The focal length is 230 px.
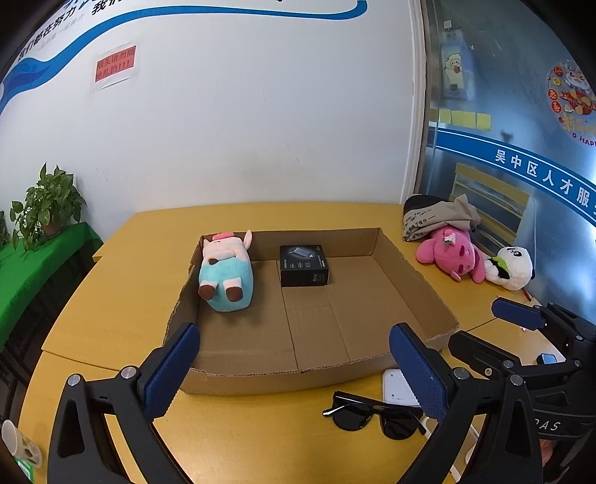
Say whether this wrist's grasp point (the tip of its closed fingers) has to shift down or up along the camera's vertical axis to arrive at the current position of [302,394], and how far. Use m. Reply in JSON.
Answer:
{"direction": "down", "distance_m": 0.160}

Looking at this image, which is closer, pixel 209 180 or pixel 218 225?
pixel 218 225

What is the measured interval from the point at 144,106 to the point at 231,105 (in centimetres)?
38.6

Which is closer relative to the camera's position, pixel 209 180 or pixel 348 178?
pixel 209 180

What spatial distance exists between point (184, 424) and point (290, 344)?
0.692 feet

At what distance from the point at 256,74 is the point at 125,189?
754 mm

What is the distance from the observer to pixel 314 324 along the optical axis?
15.65 inches

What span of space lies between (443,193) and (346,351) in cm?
97.8

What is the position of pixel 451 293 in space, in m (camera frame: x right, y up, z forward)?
(0.398, -0.092, 0.478)

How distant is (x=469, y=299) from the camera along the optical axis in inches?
17.98

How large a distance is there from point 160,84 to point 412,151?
1183 mm

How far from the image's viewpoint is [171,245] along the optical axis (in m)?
0.625

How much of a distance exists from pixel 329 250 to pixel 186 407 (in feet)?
1.532

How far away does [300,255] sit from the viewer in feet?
1.650

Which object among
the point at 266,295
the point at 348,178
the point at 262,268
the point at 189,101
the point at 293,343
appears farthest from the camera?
the point at 348,178

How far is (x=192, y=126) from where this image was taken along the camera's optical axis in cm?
74.2

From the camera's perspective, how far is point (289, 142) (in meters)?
0.852

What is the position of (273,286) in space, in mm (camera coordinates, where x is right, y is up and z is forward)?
(-44, -62, 478)

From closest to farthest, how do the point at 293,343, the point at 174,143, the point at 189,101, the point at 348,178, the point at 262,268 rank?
the point at 293,343, the point at 262,268, the point at 189,101, the point at 174,143, the point at 348,178

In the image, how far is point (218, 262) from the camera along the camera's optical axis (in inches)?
15.09

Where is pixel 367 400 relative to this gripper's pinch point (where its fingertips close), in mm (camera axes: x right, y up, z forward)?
(99, -159, 125)

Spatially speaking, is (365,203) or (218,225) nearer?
(218,225)

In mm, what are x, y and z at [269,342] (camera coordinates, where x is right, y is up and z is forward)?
(-41, -139, 355)

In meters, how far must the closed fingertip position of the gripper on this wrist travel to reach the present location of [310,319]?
0.288

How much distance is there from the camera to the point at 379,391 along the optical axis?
0.927ft

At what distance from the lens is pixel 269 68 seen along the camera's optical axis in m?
0.668

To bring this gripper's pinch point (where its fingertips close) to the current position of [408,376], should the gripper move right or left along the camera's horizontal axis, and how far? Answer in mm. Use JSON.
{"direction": "right", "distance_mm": 52}
